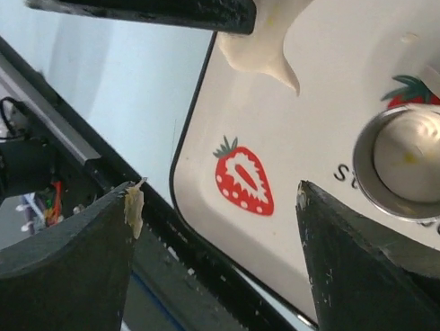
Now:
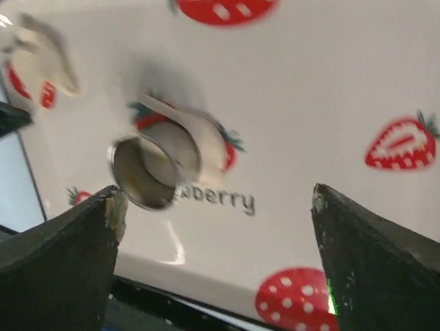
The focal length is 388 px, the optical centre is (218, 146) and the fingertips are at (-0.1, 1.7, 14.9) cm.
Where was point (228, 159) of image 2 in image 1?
out of view
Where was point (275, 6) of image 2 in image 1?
out of view
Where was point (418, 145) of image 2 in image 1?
out of view
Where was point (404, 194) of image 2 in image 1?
out of view
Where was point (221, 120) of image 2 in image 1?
out of view
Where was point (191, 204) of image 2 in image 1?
[407, 227]
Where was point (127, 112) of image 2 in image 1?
[389, 84]
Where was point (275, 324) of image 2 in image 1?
out of view
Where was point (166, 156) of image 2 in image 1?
[421, 158]
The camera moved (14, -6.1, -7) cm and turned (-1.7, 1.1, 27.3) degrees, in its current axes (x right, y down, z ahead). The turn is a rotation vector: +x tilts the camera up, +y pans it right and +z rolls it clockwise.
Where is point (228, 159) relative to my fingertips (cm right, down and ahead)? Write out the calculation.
Match in image 1: out of view, so can't triangulate
Estimated depth: about 27.4 cm
Right of the camera = (x - centre x) * depth / focal length = (228 - 218) * 27.4 / 388 = 0.7 cm
Down from the camera = (y - centre y) * depth / focal length = (159 - 146) * 27.4 / 388 = 0.9 cm
From the fingertips = (right, down, depth) - fingertips = (0.7, 0.9, 27.4) - (-0.1, 1.7, 14.9) = (0.8, -0.8, 12.5) cm
Between the fingers? no
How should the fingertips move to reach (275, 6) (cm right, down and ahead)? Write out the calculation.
Match in image 1: out of view, so can't triangulate
Estimated depth: about 21.7 cm
Right of the camera = (x - centre x) * depth / focal length = (275 - 218) * 21.7 / 388 = 3.2 cm
Down from the camera = (y - centre y) * depth / focal length = (6 - 146) * 21.7 / 388 = -7.8 cm
From the fingertips = (right, down, depth) - fingertips = (3.2, -7.8, 21.7) - (-0.1, 1.7, 14.9) = (3.3, -9.5, 6.8) cm
Between the fingers? no
